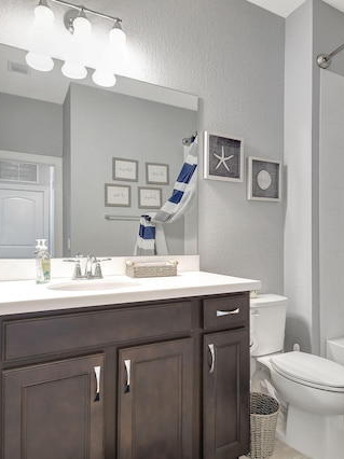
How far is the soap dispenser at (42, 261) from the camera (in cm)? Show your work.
Edges: (41, 238), (43, 283)
Actual size ≈ 20.4 cm
Size in the image = √((43 - 41)² + (283 - 238)²) = 45 px
Focal length ≈ 320 px
Distance = focal length × actual size / size in the image = 320 × 20.4 / 45 = 145.1 cm
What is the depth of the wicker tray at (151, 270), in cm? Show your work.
Edges: (125, 269), (177, 269)
Actual size ≈ 27.7 cm
Size in the image = 177 - 125 = 52 px
Distance = focal length × actual size / size in the image = 320 × 27.7 / 52 = 170.5 cm
